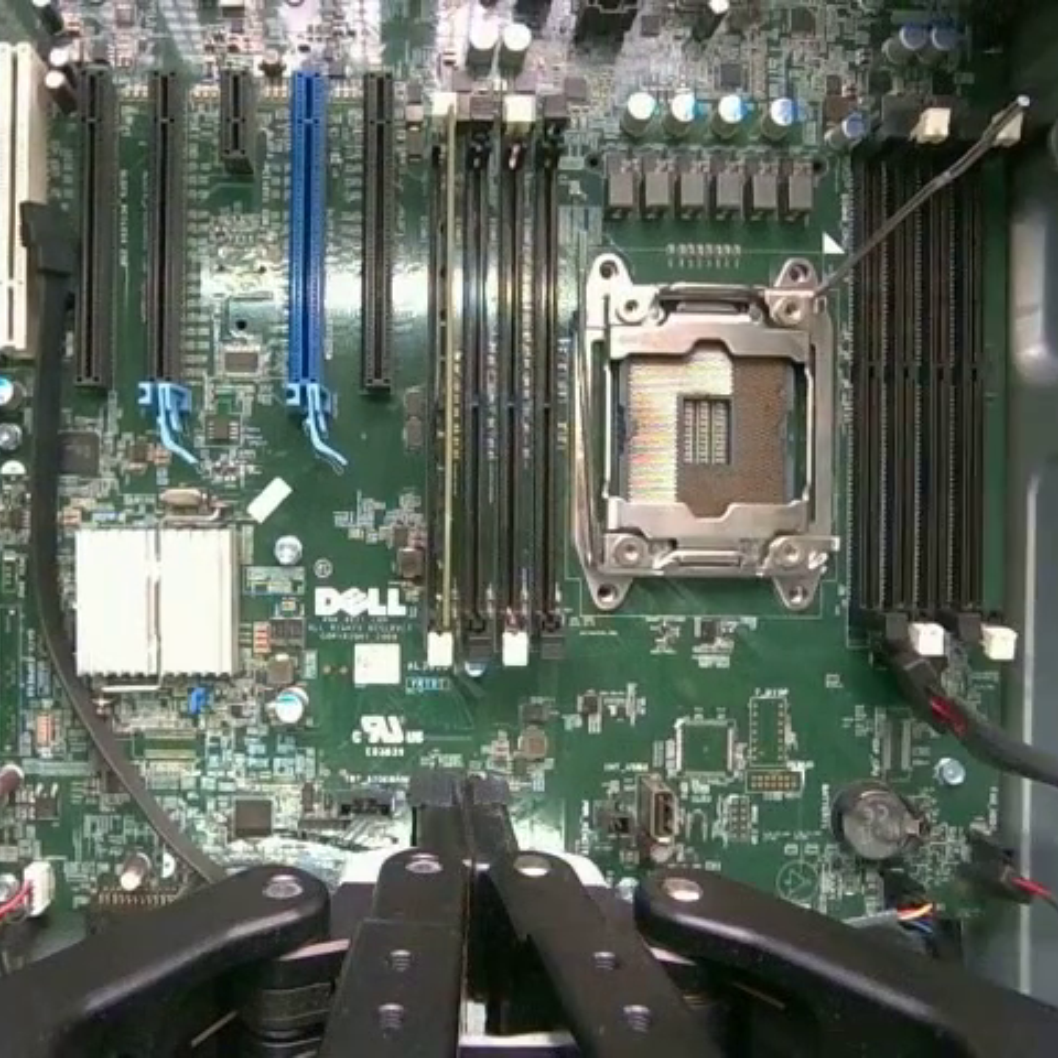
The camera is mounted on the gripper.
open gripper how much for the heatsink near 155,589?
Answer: 46 mm
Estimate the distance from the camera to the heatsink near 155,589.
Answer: 248 mm
